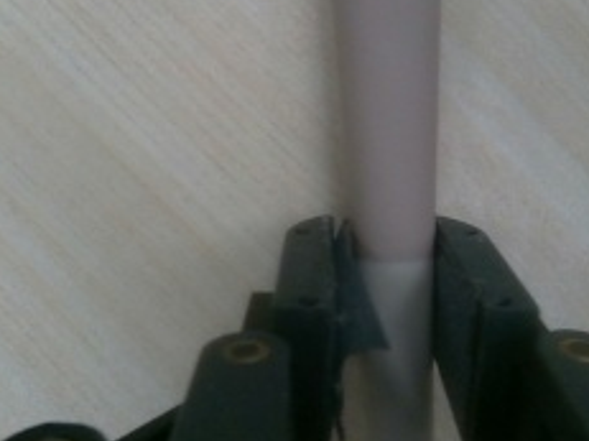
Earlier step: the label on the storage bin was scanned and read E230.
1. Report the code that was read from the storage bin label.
E230
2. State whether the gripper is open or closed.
Closed around an object
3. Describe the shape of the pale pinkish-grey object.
It is a long, straight cylinder.
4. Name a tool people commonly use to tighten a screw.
A screwdriver
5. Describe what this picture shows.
Two black gripper fingers are on either side of a pale pinkish-grey rod-like object above a light wood-grain surface.
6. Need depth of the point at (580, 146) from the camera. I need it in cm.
Roughly 11.7 centimetres from the viewpoint.
